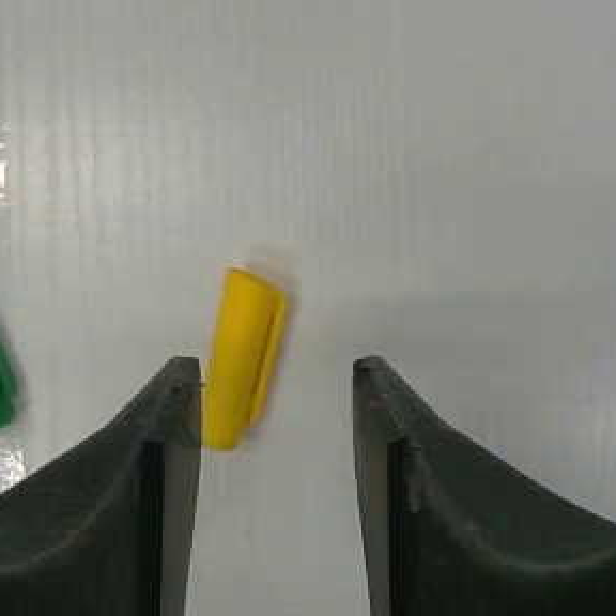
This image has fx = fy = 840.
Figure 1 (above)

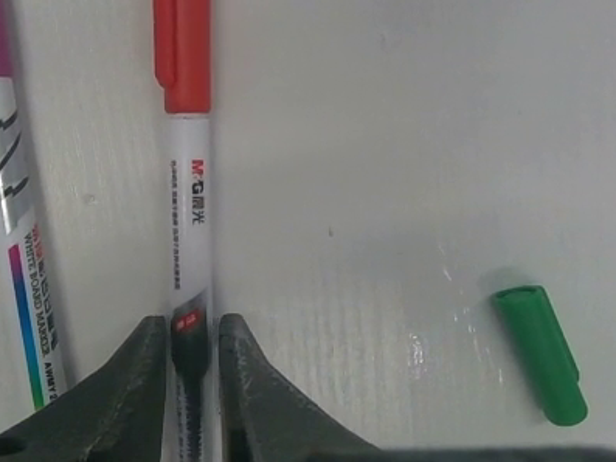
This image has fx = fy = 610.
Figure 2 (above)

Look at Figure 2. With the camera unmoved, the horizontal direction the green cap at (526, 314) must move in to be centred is left.
